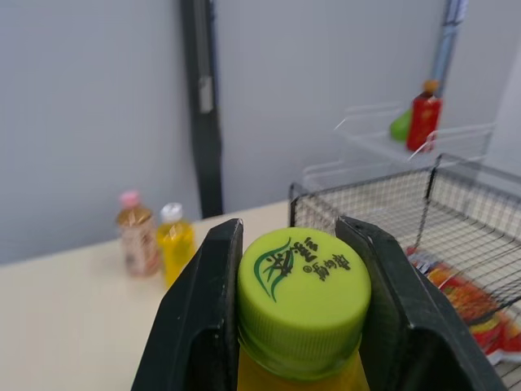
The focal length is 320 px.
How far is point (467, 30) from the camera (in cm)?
94.8
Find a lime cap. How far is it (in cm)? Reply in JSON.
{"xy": [303, 281], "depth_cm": 7.3}
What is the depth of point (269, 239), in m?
0.085
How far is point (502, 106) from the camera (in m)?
0.958
